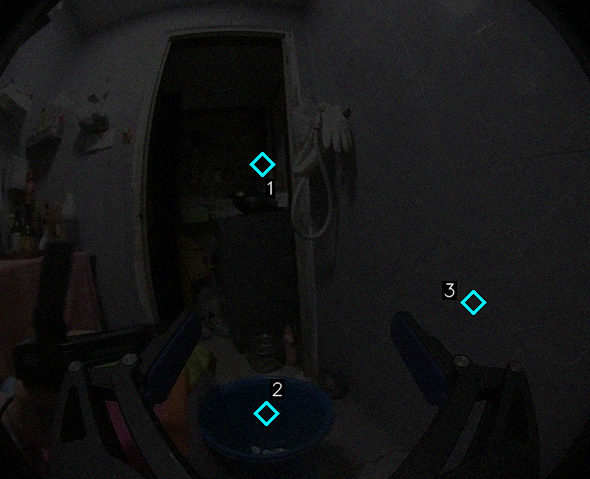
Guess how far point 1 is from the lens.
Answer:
2128 mm
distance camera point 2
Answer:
459 mm
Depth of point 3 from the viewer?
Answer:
341 mm
